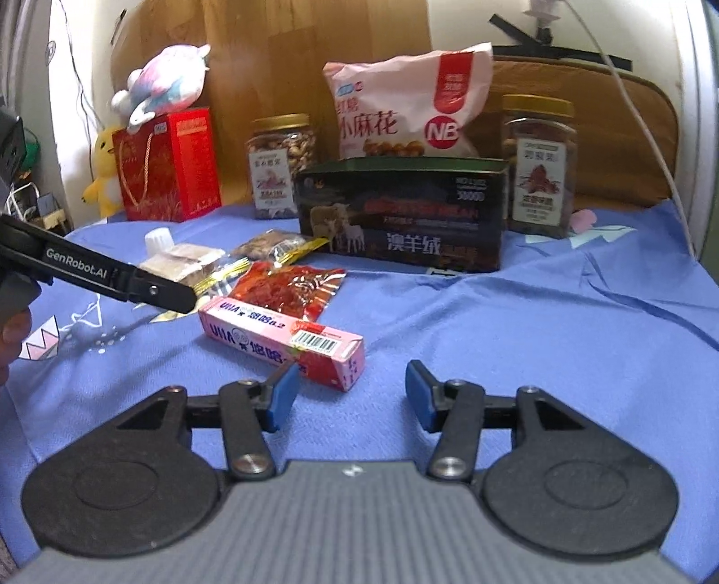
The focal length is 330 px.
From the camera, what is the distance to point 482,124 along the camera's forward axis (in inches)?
14.49

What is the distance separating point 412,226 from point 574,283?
0.15 m

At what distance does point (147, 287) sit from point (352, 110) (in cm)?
35.8

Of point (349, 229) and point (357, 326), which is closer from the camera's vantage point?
point (357, 326)

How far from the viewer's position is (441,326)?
20.5cm

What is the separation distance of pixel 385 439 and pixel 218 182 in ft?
2.00

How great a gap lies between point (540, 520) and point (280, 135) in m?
0.49

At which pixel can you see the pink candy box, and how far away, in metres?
(282, 341), 0.177 metres

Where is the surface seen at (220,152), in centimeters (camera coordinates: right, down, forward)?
(-25.0, -26.0, 57.4)

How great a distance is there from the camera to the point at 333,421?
0.497ft

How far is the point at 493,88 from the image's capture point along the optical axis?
0.36m

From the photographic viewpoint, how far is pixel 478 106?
0.34m

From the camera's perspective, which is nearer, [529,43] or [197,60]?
[529,43]

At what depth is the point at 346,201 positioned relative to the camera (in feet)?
0.99

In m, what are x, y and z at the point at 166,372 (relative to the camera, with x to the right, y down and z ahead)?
(-0.119, 0.054, 0.188)

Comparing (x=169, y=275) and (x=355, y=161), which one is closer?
(x=169, y=275)

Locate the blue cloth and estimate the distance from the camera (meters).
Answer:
[516,324], 0.198 meters

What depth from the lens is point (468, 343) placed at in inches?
7.43

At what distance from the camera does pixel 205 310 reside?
0.21m

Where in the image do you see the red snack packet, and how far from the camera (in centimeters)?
[287, 287], 25.6 centimeters
